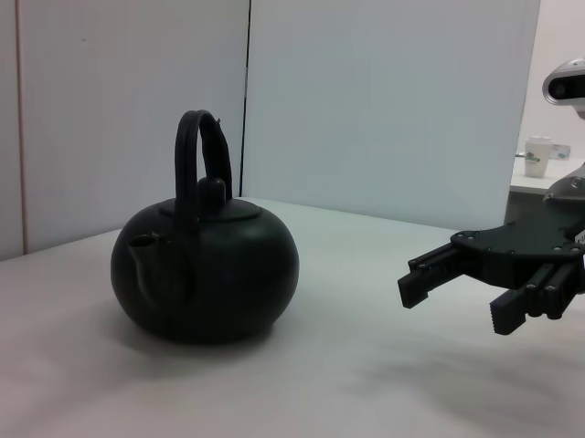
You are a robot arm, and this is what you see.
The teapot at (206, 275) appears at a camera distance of 34.9 centimetres.
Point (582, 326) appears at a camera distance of 45.5 centimetres.
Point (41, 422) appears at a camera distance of 28.6 centimetres.
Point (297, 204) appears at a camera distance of 86.1 centimetres.
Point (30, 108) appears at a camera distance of 52.9 centimetres.
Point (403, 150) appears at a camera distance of 77.7 centimetres.
